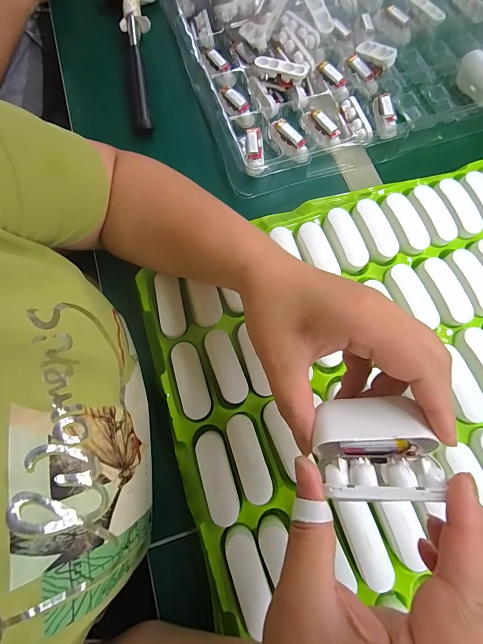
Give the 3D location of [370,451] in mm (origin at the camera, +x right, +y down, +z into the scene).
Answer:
(68, 64, 199)

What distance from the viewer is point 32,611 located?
0.670ft

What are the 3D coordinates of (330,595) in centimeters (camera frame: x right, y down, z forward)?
(3.9, 11.9, 18.0)

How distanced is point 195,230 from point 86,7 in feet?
1.544

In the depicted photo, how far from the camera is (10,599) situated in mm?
198

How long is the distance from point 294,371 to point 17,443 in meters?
0.175

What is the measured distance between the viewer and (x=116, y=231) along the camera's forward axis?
286mm

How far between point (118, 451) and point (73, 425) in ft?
0.136

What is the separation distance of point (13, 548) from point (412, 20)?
0.675 meters

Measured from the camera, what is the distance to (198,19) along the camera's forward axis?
0.391 meters

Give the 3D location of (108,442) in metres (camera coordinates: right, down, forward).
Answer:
(-0.097, 0.079, 0.256)

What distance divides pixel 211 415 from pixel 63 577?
140 mm

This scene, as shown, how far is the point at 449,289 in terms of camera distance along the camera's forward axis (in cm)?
32.4

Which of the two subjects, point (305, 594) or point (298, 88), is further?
point (298, 88)

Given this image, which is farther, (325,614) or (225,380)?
(225,380)

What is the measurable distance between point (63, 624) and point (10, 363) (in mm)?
143

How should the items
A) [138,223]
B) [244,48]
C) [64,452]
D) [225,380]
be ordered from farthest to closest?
[244,48], [225,380], [138,223], [64,452]

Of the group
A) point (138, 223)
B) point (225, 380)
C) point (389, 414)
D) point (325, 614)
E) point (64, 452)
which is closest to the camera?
point (325, 614)

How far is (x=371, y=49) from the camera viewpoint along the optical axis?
1.215 feet

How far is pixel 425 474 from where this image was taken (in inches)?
7.40

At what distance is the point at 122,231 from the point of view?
28.1 cm

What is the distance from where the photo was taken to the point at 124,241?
291mm

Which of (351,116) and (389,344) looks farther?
(351,116)
